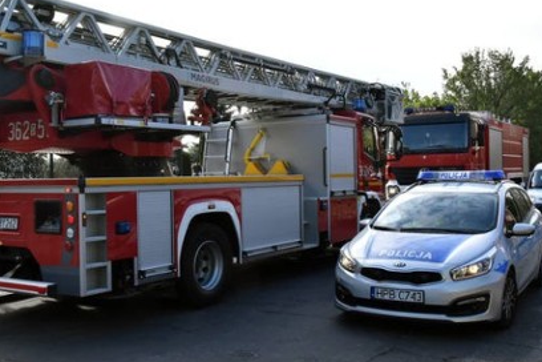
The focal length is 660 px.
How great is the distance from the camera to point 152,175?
8.45 m

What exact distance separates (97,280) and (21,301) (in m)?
2.70

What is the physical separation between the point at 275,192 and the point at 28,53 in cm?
416

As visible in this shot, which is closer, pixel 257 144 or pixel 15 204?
pixel 15 204

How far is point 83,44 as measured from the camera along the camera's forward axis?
7433mm

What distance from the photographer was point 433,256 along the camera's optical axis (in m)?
6.68

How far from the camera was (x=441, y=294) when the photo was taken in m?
6.42

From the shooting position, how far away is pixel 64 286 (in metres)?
6.50

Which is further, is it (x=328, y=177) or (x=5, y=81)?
(x=328, y=177)

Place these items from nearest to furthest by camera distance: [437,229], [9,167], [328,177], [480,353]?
1. [480,353]
2. [437,229]
3. [328,177]
4. [9,167]

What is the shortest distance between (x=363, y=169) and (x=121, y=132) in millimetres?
5505

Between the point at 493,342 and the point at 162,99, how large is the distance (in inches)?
179

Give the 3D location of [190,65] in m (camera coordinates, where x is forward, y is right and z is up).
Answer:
(8.97, -1.09, 1.56)

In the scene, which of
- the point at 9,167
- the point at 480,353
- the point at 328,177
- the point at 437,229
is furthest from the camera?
the point at 9,167

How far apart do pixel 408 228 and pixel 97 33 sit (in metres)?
4.21

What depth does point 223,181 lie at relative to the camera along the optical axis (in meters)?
8.39

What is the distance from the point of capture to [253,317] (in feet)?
24.9

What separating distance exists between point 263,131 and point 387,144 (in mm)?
2683

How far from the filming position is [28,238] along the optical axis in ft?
22.3

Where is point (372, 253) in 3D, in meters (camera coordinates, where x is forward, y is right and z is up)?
(6.99, 1.05, -0.75)

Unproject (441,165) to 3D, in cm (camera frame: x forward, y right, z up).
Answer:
(1851, 466, 42)

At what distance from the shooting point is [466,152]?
18542 millimetres

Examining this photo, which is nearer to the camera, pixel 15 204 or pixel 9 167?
pixel 15 204
